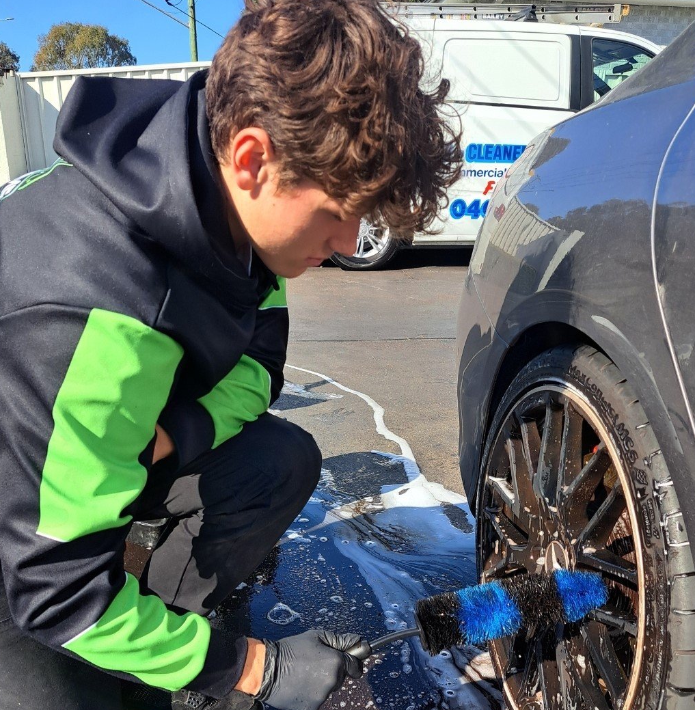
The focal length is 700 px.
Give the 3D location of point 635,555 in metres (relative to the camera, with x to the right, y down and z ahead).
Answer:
(0.49, 0.34, 1.19)

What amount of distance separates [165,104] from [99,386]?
51 cm

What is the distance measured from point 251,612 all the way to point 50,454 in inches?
43.8

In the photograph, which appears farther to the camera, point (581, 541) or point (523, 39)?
point (523, 39)

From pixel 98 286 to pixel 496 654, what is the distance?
4.05 feet

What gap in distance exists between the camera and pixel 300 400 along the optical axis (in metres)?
3.61

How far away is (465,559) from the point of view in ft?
7.40

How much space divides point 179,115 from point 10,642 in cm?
106

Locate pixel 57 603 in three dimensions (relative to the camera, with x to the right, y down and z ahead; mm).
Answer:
(-466, 398, 1127)

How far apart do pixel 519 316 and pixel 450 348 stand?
10.2 ft

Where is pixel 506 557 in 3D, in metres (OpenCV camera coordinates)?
(0.37, 0.47, 1.61)

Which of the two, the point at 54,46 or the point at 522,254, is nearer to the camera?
the point at 522,254

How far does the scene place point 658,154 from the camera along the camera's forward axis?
1145 mm

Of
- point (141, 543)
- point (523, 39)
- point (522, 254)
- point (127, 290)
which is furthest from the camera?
point (523, 39)

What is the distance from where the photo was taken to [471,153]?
6577mm

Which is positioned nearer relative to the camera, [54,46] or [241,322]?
[241,322]

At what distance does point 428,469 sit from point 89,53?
51926mm

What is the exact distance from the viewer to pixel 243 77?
3.69 ft

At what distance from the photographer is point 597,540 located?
1.31 metres

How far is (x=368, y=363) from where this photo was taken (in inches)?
167

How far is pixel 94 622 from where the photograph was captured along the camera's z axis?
113 centimetres

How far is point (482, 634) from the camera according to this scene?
1424mm

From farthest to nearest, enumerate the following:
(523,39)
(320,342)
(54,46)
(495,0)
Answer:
(54,46) > (495,0) > (523,39) > (320,342)
